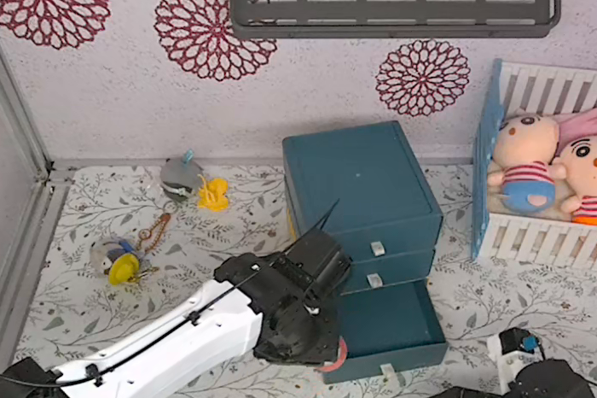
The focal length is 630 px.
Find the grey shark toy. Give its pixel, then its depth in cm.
(180, 178), 114.6 cm
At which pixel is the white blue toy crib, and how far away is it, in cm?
(572, 167), 104.3 cm
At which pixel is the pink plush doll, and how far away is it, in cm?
(525, 174), 106.1 cm
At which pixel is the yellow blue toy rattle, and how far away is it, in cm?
(153, 238), 111.9 cm
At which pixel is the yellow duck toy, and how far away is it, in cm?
(214, 196), 116.7 cm
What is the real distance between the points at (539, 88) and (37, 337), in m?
0.945
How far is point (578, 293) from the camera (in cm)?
105.6
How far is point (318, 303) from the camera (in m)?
0.693
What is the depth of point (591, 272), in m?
1.076
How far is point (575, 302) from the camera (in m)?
1.041
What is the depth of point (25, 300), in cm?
106.7
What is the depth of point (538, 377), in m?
0.640
